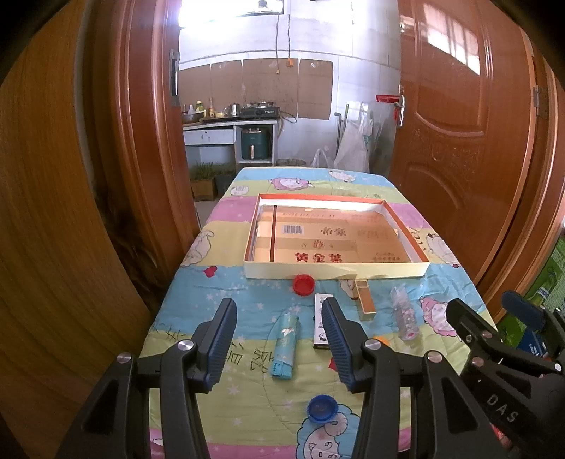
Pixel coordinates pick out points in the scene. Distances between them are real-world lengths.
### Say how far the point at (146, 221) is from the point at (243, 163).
Straight line: 1.71 m.

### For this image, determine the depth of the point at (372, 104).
I'd say 1.74 m.

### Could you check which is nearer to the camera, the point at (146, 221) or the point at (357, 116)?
Going with the point at (146, 221).

